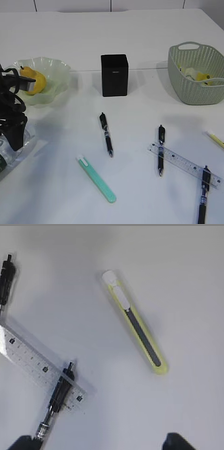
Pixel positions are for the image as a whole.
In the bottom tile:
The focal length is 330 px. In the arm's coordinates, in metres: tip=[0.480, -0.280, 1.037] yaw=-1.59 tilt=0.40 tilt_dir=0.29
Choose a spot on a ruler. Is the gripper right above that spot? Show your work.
Ruler: at (32, 358)
Where the gripper would land: (119, 386)
Error right in the picture ≈ -0.096 m
Error up in the picture ≈ 0.032 m
Picture right, in the arm's axes = (cos(yaw), sin(yaw)) = (cos(-1.59), sin(-1.59)) = (-0.019, -1.000)
Picture up, in the arm's axes = (-sin(yaw), cos(yaw)) = (1.000, -0.019)
Move = error right × picture right + error up × picture up = -0.096 × (-0.019, -1.000) + 0.032 × (1.000, -0.019) = (0.034, 0.095) m
Goal = tip + move = (0.480, -0.280) + (0.034, 0.095) = (0.514, -0.185) m
Length of the move = √(0.034² + 0.095²) = 0.101 m
Lined up (within 0.02 m)? 0.101 ≥ 0.02, so no
